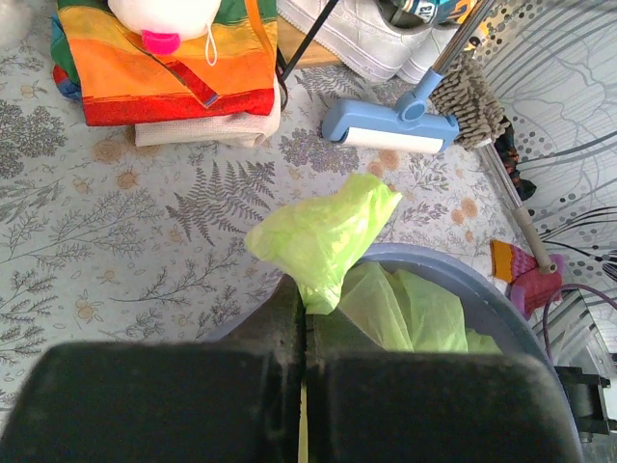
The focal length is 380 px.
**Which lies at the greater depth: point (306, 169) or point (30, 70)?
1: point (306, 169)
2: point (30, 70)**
1

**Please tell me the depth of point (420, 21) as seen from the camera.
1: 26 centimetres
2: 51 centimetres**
2

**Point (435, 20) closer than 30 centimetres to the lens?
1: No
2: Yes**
1

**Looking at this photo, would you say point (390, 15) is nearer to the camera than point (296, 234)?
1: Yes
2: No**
2

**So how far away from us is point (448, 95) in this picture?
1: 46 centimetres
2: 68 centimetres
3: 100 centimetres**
2

